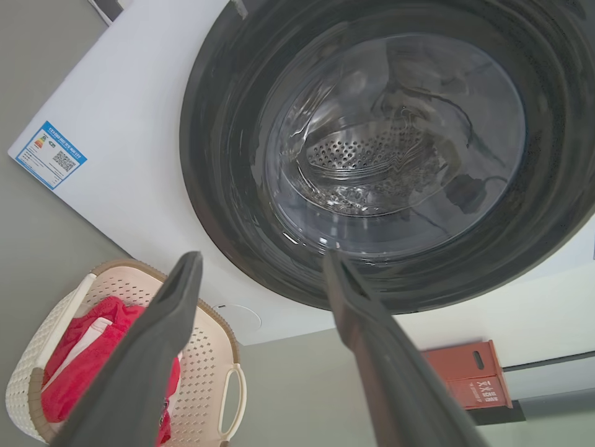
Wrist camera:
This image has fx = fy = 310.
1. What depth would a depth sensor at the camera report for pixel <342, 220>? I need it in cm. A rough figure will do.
51
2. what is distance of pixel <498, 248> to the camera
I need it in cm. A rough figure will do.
43
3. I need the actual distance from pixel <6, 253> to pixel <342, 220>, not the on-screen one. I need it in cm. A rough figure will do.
52
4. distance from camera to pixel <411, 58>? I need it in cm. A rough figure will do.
33
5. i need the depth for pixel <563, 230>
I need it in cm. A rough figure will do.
39
